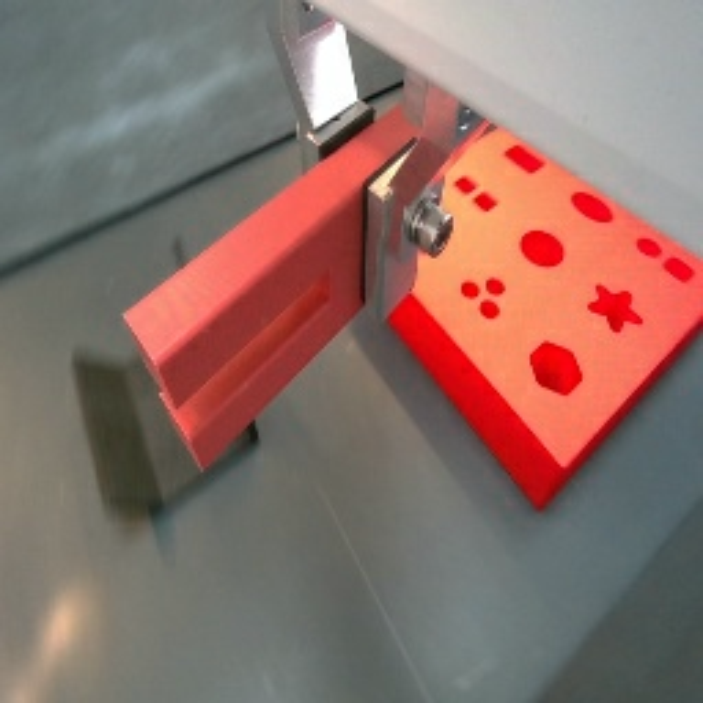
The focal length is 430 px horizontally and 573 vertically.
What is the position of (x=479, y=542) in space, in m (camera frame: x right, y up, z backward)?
(0.093, -0.098, -0.293)

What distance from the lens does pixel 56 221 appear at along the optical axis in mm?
457

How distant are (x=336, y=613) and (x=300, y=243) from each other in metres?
0.22

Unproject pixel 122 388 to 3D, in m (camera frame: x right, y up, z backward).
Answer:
(-0.184, -0.023, -0.354)

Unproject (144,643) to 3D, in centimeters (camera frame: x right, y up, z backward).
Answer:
(-12.7, -14.0, -27.1)

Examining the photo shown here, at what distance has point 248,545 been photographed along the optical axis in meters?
0.30

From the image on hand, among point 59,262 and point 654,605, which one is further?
point 59,262

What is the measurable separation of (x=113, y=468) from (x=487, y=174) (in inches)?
14.58

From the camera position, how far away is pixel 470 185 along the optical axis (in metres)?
0.41

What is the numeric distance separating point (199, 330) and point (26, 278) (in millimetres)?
457

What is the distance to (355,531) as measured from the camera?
0.985 ft

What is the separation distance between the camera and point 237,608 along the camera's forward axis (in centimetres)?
27.9

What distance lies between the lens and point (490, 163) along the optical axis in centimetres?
41.7

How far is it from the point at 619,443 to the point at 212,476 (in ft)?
1.01

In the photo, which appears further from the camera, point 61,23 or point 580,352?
point 61,23

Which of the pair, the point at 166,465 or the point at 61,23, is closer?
the point at 166,465

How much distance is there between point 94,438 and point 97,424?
0.01 metres

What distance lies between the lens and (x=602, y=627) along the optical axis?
25.6cm

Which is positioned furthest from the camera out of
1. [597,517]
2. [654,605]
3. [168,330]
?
[597,517]

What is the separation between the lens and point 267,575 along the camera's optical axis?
0.946ft

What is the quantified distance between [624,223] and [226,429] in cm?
38.2

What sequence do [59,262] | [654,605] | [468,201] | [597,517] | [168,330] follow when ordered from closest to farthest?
[168,330]
[654,605]
[597,517]
[468,201]
[59,262]

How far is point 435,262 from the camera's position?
13.93 inches
